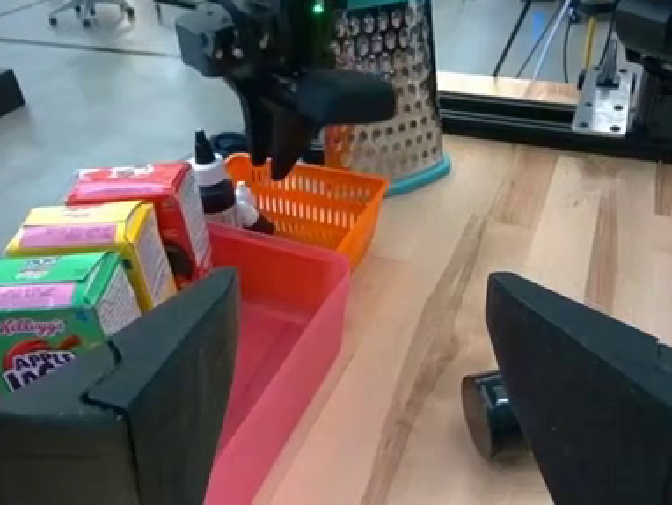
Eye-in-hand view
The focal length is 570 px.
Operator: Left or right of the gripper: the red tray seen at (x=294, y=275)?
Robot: left
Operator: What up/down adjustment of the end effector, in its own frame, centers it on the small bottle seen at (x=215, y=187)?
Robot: 3.4 in down
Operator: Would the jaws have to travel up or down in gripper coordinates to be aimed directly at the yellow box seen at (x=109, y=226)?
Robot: down
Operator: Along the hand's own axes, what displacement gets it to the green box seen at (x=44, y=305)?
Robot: 5.4 in left, then 3.4 in down, then 5.4 in forward
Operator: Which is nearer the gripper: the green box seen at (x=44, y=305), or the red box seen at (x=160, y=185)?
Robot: the green box
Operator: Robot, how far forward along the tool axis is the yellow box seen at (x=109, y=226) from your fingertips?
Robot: 7.4 in
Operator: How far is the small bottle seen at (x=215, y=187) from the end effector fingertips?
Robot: 13.0 in
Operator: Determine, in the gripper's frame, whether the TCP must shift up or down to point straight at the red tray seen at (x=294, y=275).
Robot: down
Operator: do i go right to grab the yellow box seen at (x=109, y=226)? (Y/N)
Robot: N
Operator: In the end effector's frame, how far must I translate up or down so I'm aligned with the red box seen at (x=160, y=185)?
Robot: 2.3 in down
